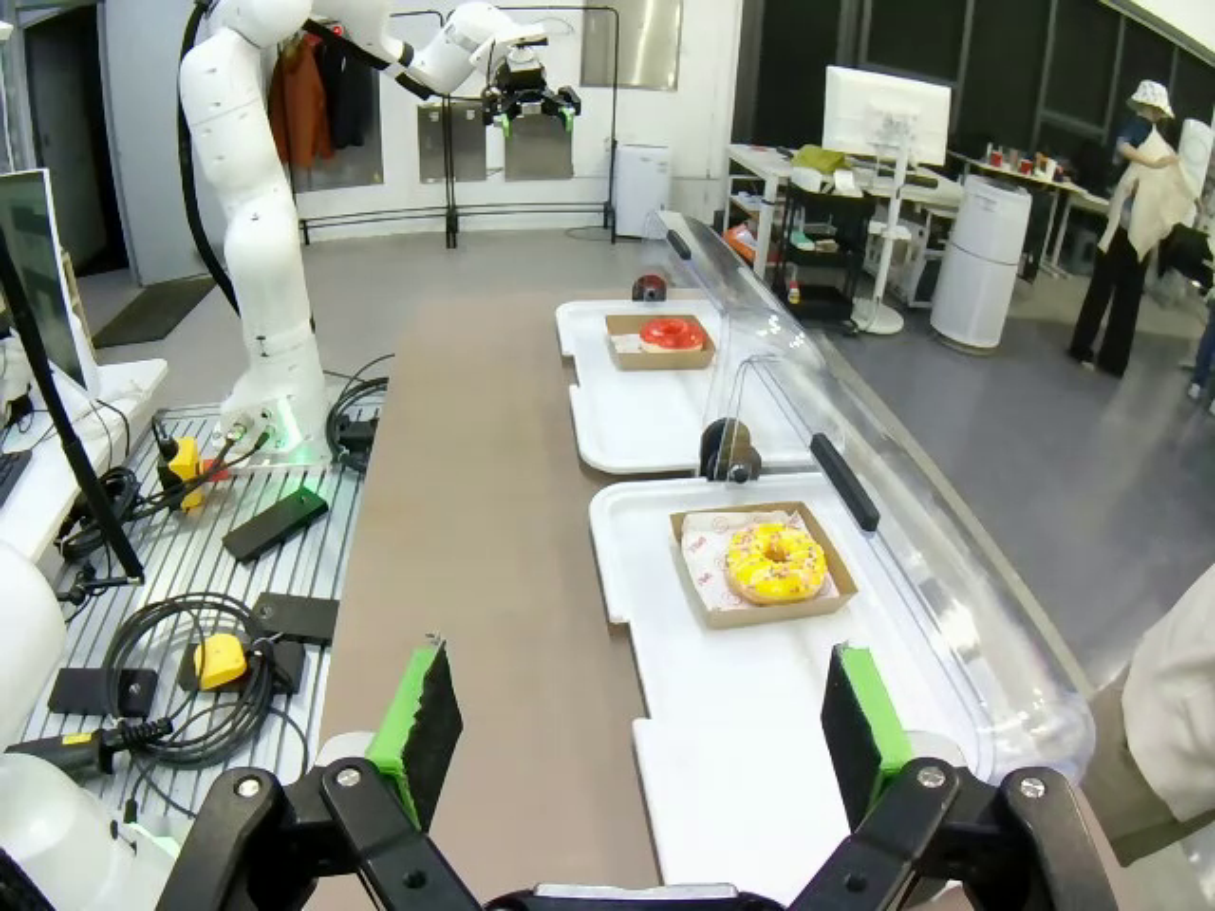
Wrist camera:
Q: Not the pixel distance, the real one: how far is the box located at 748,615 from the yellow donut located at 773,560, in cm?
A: 6.7
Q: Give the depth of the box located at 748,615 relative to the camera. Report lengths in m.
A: 0.574
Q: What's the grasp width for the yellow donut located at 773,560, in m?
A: 0.089
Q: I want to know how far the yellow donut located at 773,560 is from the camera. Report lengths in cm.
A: 61.6
